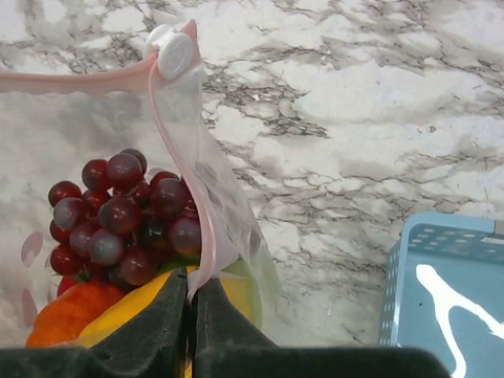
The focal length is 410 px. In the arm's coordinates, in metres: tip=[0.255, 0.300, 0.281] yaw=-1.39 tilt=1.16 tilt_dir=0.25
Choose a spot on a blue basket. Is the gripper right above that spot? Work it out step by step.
Blue basket: at (465, 285)
Going straight down, the gripper lands at: (254, 322)
Offset right in the image ≈ 0.196 m
Offset up in the image ≈ 0.028 m
Image right, in the arm's axes = (cos(yaw), sin(yaw)) = (cos(-1.39), sin(-1.39)) = (0.180, -0.984)
Image up, in the arm's axes = (-sin(yaw), cos(yaw)) = (0.984, 0.180)
Move = offset right × image right + offset up × image up = 0.196 × (0.180, -0.984) + 0.028 × (0.984, 0.180) = (0.063, -0.188) m
Target = tip + move = (0.255, 0.300) + (0.063, -0.188) = (0.318, 0.112) m
Length of the move = √(0.063² + (-0.188)²) = 0.198 m
Lined up (within 0.02 m)? 0.198 ≥ 0.02, so no
